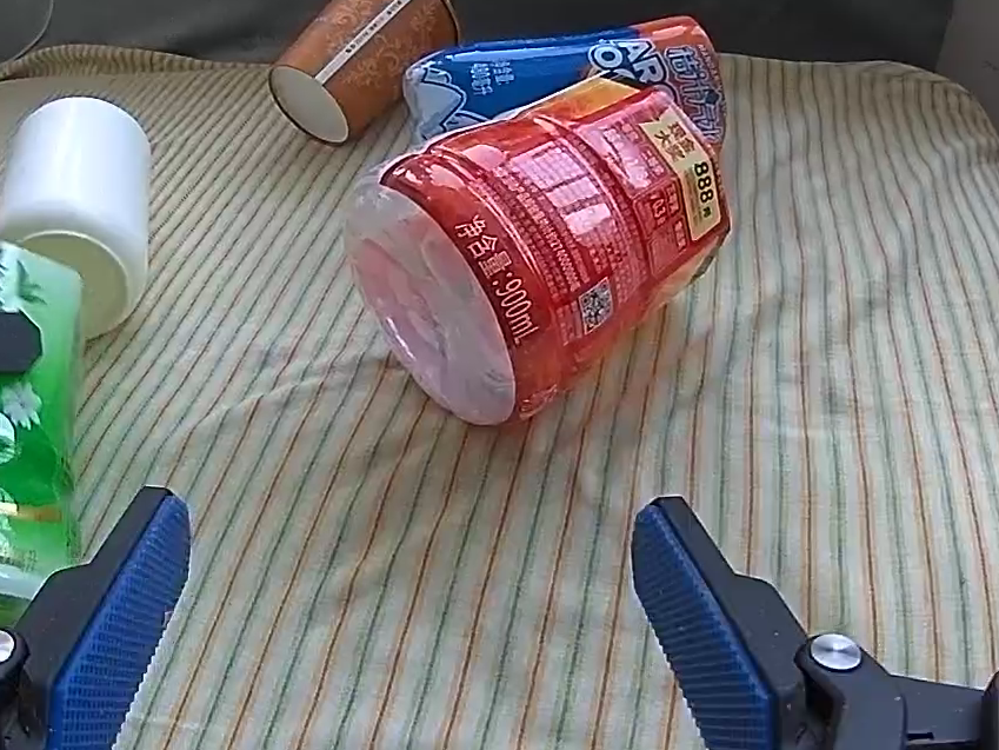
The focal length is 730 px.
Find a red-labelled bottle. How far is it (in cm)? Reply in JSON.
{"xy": [520, 243], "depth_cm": 17.2}
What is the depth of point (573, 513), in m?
0.195
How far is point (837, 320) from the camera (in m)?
0.221
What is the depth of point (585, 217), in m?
0.180
